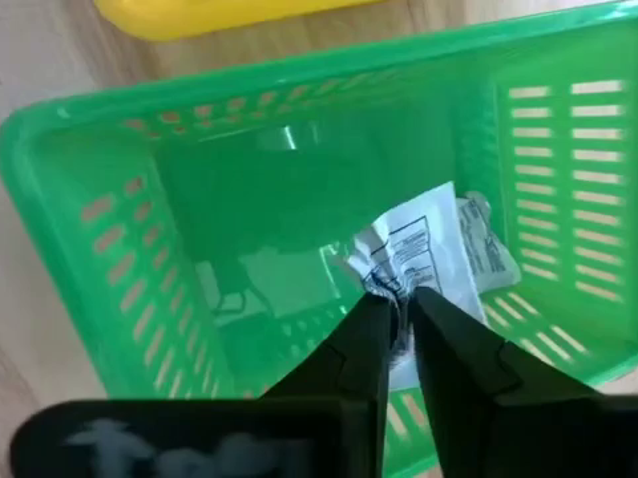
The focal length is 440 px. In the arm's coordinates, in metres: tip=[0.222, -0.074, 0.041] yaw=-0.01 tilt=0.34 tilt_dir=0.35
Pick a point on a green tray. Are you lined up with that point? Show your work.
Green tray: at (198, 183)
Where the gripper would land: (351, 255)
Gap right in the picture ≈ -0.050 m
Gap up in the picture ≈ 0.028 m
Picture right, in the arm's axes = (cos(yaw), sin(yaw)) = (cos(-0.01), sin(-0.01)) = (1.000, -0.010)
Picture up, in the arm's axes = (-sin(yaw), cos(yaw)) = (0.010, 1.000)
Move = gap right * picture right + gap up * picture up = -0.050 * (1.000, -0.010) + 0.028 * (0.010, 1.000) = (-0.050, 0.029) m
Target = tip + move = (0.222, -0.074) + (-0.050, 0.029) = (0.172, -0.045) m
Distance to move = sqrt((-0.050)^2 + 0.029^2) = 0.058 m
Lined up (within 0.02 m)? 0.058 >= 0.02, so no
